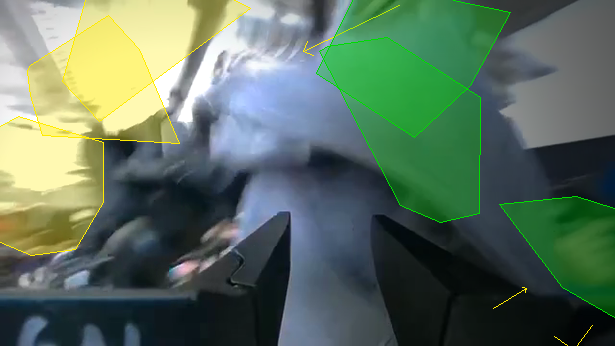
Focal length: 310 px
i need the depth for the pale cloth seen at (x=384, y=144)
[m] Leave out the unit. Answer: 0.10
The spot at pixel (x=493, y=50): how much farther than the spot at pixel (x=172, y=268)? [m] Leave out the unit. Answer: 2.48
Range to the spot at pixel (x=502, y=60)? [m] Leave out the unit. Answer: 2.82
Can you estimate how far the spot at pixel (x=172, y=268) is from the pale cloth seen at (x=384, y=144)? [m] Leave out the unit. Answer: 0.23
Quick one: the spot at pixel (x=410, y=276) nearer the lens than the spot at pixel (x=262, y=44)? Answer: yes
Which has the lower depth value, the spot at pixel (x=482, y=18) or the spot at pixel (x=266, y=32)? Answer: spot at pixel (x=266, y=32)
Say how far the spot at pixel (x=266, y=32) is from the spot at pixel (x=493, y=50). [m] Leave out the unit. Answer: 2.01
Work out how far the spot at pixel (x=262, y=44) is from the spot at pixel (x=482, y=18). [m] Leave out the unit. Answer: 2.01
